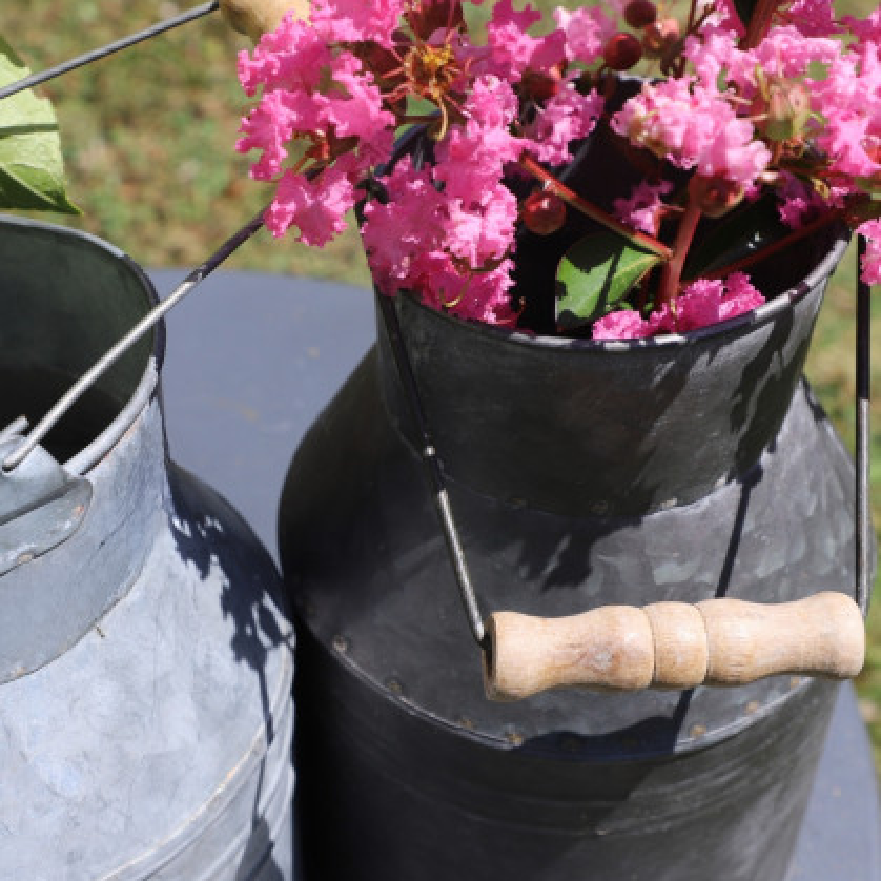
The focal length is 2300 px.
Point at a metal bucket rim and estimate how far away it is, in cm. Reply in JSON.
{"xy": [659, 341], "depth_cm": 57.6}
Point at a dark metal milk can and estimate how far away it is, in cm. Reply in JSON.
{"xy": [558, 543], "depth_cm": 63.3}
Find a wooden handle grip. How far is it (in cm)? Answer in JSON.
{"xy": [673, 644], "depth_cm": 58.0}
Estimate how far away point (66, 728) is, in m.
0.624
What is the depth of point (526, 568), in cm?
63.4
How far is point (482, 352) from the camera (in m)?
0.599
